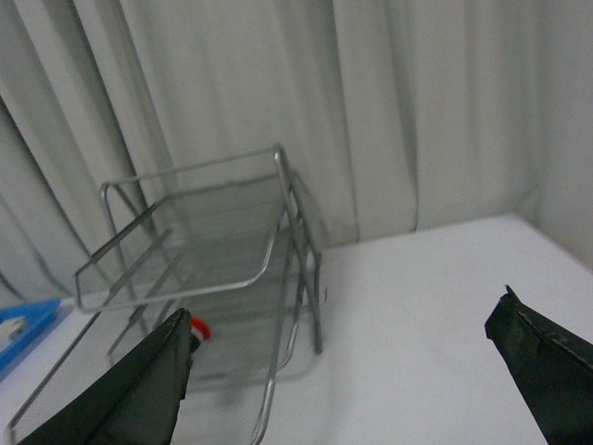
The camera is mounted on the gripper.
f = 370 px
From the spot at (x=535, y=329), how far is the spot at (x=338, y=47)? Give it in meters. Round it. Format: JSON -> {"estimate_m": 0.56}
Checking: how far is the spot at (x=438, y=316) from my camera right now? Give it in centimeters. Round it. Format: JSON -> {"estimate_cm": 50}
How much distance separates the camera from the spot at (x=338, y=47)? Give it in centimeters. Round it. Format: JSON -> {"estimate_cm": 56}
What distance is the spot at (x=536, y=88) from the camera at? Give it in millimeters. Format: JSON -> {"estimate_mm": 591}
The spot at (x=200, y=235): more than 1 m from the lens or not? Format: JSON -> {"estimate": false}
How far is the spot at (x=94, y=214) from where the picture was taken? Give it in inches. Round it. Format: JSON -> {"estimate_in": 29}
